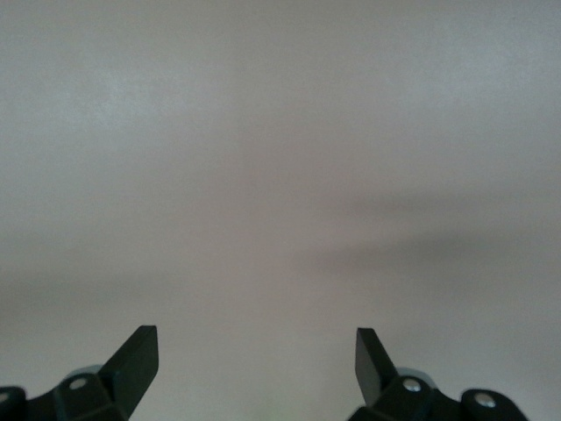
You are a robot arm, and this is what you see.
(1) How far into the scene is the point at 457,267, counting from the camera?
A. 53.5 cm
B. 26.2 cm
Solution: A. 53.5 cm
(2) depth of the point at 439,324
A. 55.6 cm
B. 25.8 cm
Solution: A. 55.6 cm
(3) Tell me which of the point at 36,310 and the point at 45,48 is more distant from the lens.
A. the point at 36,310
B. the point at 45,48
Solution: A. the point at 36,310
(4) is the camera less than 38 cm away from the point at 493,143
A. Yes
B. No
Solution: B. No
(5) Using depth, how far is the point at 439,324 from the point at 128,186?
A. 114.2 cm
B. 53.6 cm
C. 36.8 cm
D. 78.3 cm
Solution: B. 53.6 cm
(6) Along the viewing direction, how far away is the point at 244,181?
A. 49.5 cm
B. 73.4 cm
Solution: A. 49.5 cm
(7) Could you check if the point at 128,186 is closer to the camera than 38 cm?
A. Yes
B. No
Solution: B. No
